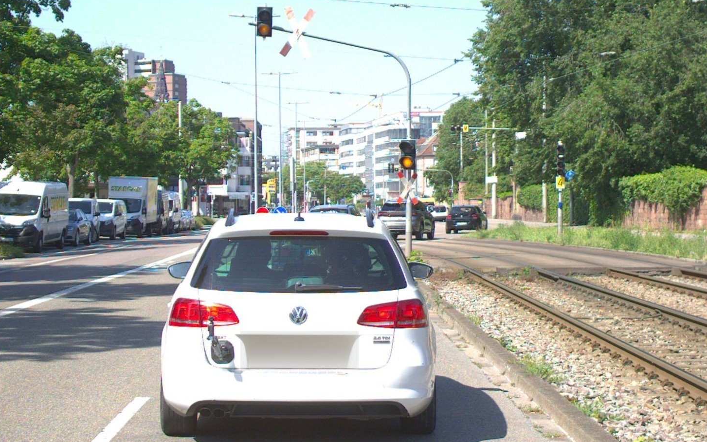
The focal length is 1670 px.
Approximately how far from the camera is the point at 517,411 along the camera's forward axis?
12.3 m

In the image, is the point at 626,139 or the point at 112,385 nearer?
the point at 112,385

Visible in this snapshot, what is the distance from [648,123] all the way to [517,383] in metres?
66.1

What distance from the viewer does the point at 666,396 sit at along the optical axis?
13500 millimetres

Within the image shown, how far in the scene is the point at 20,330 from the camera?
1948 cm

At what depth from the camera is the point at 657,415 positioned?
1229 centimetres

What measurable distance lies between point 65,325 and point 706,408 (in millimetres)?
9823

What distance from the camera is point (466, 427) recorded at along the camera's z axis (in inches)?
447

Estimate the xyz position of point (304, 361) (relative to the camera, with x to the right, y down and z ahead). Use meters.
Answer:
(-0.28, 0.81, 9.65)

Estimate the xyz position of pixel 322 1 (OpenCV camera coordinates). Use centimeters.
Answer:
(-78, -545, 4174)

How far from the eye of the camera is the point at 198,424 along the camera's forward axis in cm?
969

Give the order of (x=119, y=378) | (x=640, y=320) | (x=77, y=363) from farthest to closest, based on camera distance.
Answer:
(x=640, y=320)
(x=77, y=363)
(x=119, y=378)

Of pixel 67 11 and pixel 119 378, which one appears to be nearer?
pixel 119 378

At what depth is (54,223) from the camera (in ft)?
193

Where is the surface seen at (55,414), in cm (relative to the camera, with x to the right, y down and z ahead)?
(-212, 137, 1188)

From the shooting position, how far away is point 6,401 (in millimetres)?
12660

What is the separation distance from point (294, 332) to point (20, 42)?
55398mm

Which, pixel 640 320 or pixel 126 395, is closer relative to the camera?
pixel 126 395

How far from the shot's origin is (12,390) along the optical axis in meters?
13.4

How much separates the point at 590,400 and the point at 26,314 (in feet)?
37.4

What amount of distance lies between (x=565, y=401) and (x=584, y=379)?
244cm

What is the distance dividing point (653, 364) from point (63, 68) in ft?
155

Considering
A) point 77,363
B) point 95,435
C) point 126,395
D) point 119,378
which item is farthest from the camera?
point 77,363
